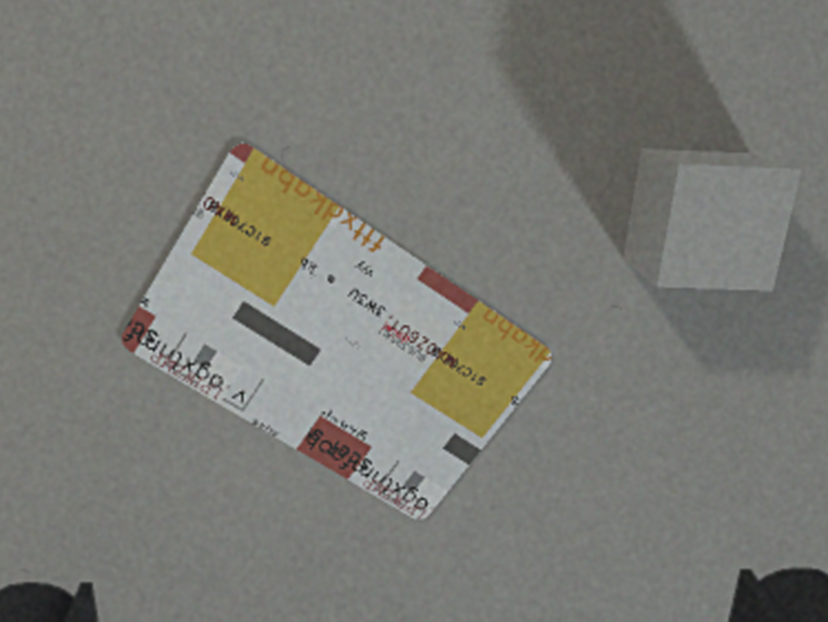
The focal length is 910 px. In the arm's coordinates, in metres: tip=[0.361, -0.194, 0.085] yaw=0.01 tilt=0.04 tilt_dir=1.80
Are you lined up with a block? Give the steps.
Block: at (709, 218)
Where the gripper would land: (379, 332)
Offset right in the image ~ 0.062 m
Offset up in the image ~ 0.030 m
Image right, in the arm's axes = (cos(yaw), sin(yaw)) = (cos(0.01), sin(0.01)) = (1.000, 0.010)
Image up, in the arm's axes = (-sin(yaw), cos(yaw)) = (-0.010, 1.000)
Move = offset right * image right + offset up * image up = 0.062 * (1.000, 0.010) + 0.030 * (-0.010, 1.000) = (0.062, 0.031) m
Goal = tip + move = (0.361, -0.194) + (0.062, 0.031) = (0.423, -0.163) m
Length of the move = sqrt(0.062**2 + 0.031**2) = 0.069 m
Lined up (within 0.02 m)? 0.069 >= 0.02, so no
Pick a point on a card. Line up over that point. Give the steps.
Card: at (333, 337)
Where the gripper would land: (379, 332)
Offset right in the image ~ -0.011 m
Offset up in the image ~ -0.001 m
Image right, in the arm's axes = (cos(yaw), sin(yaw)) = (cos(0.01), sin(0.01)) = (1.000, 0.010)
Image up, in the arm's axes = (-sin(yaw), cos(yaw)) = (-0.010, 1.000)
Move = offset right * image right + offset up * image up = -0.011 * (1.000, 0.010) + (-0.001) * (-0.010, 1.000) = (-0.011, -0.001) m
Goal = tip + move = (0.361, -0.194) + (-0.011, -0.001) = (0.350, -0.195) m
Length of the move = sqrt((-0.011)**2 + (-0.001)**2) = 0.011 m
Lined up already (within 0.02 m)? 0.011 < 0.02, so yes
